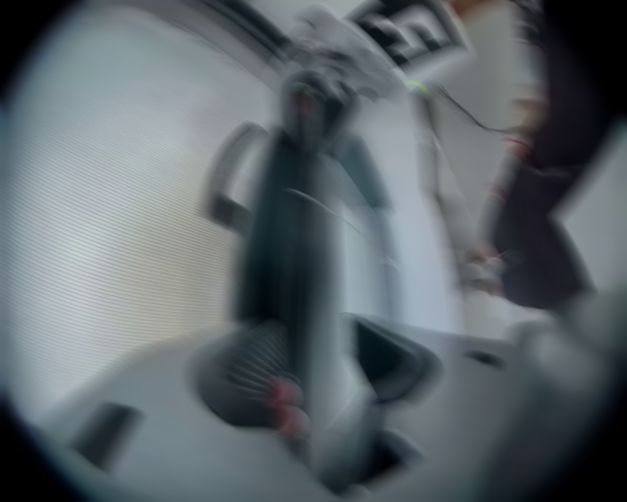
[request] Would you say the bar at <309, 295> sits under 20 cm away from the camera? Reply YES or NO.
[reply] YES
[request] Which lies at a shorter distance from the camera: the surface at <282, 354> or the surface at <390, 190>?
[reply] That would be the surface at <282, 354>.
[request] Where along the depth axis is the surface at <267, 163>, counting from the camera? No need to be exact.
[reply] Its depth is about 11 cm.
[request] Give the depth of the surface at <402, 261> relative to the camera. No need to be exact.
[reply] The depth is 64 cm.
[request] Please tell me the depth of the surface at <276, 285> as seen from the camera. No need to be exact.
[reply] It's roughly 10 cm from the lens.
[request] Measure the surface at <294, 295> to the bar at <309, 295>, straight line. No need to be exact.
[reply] Estimated: 1 cm.
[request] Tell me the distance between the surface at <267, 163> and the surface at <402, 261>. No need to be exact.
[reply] About 72 cm.
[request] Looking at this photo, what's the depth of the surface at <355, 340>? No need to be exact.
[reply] Close to 8 cm.
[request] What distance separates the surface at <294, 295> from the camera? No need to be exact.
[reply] Estimated at 10 cm.
